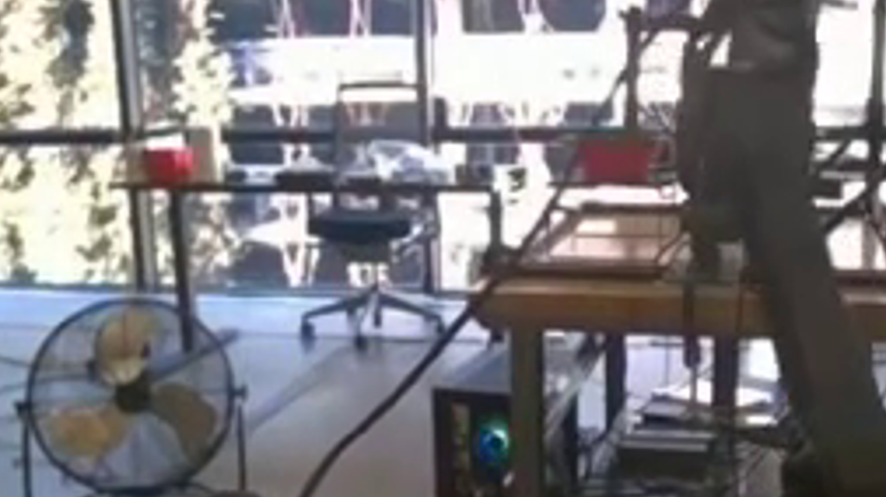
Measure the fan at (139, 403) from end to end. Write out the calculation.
Actual span ≈ 57.4 cm
Edges: (40, 347), (219, 449)
Span in pixels = √((219 - 40)² + (449 - 347)²) = 206 px
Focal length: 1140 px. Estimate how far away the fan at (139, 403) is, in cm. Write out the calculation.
Distance from the camera = focal length × actual span / span in pixels = 1140 × 57.4 / 206 = 317.7 cm
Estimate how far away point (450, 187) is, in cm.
435.3
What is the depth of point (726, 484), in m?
2.863
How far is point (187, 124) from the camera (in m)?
4.724
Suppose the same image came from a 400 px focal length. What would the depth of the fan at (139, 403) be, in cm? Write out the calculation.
Distance from the camera = focal length × actual span / span in pixels = 400 × 57.4 / 206 = 111.5 cm
